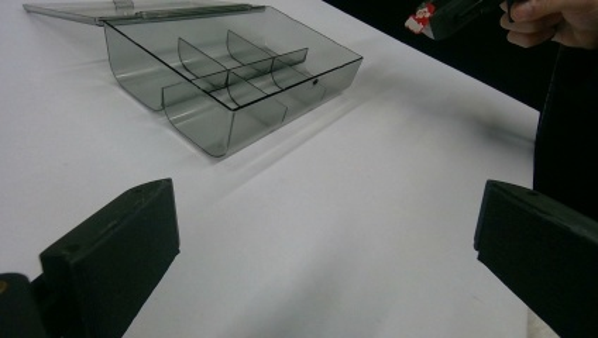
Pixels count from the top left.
What's the camera's distance to point <528, 141>? Roughly is fine. Reply in plain English.
=> About 392 millimeters from the camera.
Taking depth into account, what's the distance between point <257, 272> and point <133, 159>? Roughly is fine. Reply in plain English.
=> My estimate is 103 millimeters.
Would you say point <133, 141> or point <206, 297> is farther from the camera? Reply in plain English.
=> point <133, 141>
Guess how far point <133, 159> is from the lens. Roughly is fine. Reply in plain English.
=> Its depth is about 185 millimeters.
